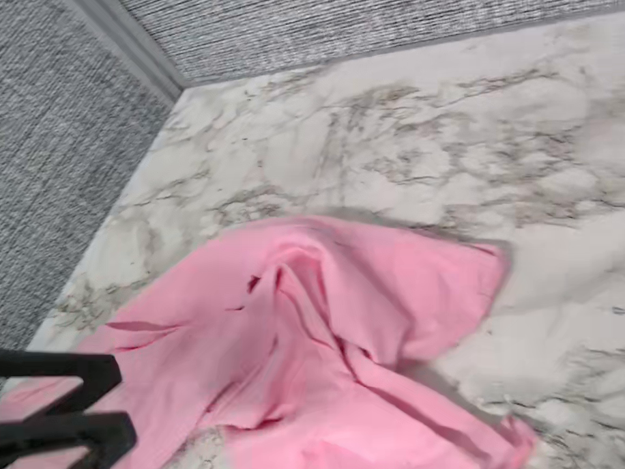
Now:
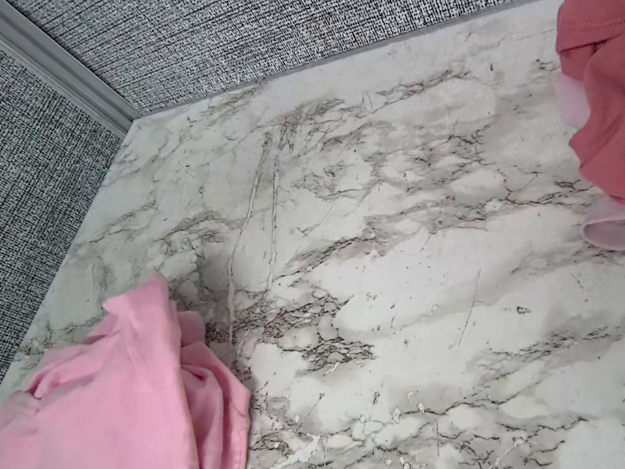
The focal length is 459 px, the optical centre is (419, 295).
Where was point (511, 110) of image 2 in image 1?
[604, 114]
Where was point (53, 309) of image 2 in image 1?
[93, 269]
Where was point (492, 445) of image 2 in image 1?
[587, 442]
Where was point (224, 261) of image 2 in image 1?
hidden
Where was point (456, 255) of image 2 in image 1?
[544, 251]
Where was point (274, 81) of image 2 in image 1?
[341, 64]
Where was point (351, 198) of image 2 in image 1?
[428, 185]
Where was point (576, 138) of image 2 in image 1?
out of view
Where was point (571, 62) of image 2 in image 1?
out of view
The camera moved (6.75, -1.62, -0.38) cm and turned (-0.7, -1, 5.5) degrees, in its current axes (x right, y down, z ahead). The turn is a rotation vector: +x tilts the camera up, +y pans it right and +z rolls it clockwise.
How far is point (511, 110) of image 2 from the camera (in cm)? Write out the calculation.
Same point in image 1: (604, 114)
Lens distortion: small, but non-square pixels can throw off triangulation
Depth ≈ 37.0 cm
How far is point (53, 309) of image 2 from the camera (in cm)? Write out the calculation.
Same point in image 1: (93, 269)
Lens distortion: small
Without the rotation = (93, 269) rotated by (0.7, 1, -5.5) degrees = (104, 294)
Disparity in x = 104 - 53 = 51 px
Pixels from centre = 104 - 419 = -315 px
Depth = (focal length * move right - pixels from centre * move ahead) / disparity = (459 * 6.75 - (-315) * (-0.38)) / 51 = (3098.25 - 119.7) / 51 = 2978.55 / 51 = 58.4 cm
